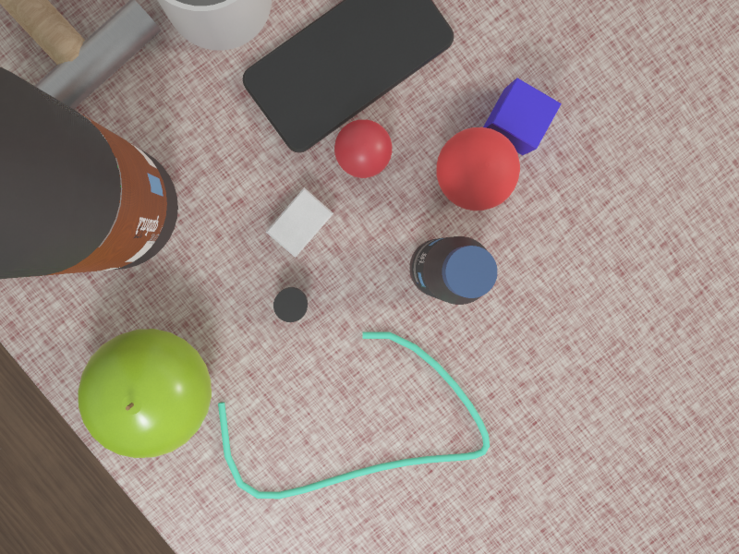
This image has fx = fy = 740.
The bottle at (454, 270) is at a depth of 0.42 metres.
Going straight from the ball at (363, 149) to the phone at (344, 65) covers 0.07 metres.
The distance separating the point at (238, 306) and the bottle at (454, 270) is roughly 0.18 metres.
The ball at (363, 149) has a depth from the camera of 0.49 metres.
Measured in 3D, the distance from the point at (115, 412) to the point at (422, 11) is 0.34 metres.
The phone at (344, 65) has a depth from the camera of 0.52 metres.
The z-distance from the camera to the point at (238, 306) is 0.53 metres.
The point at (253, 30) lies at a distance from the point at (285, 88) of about 0.04 metres.
